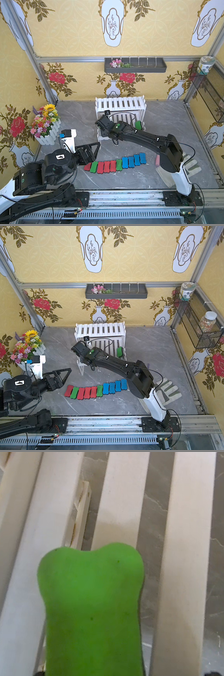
Measure the straight-line distance from the green eraser at (93, 637) to pixel (182, 525). In cm, please. Tell me briefly.
=> About 6.1 cm, straight-line.
how far away is the green eraser at (93, 637) from the camera in this shot
In cm, please. Tell me briefly.
=> Approximately 8.9 cm.
How far is pixel (196, 474) from pixel (199, 536) in cm? Tell me briefly.
=> 2.9 cm
Taking depth into account, what's the distance between pixel (12, 598) and pixel (19, 565) in cm? Tell me briefly.
=> Close to 1.3 cm.
